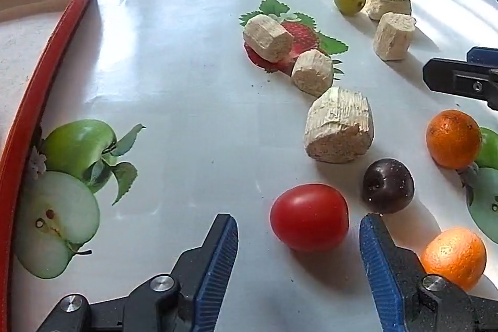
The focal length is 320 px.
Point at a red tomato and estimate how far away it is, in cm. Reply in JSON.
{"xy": [308, 217], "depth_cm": 12.8}
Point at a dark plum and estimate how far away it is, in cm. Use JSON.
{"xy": [388, 186], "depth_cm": 14.9}
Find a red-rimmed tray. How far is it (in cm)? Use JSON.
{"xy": [27, 121], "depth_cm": 12.7}
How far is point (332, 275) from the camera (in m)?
0.14
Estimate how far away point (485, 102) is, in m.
0.23
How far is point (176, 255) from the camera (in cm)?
13.2
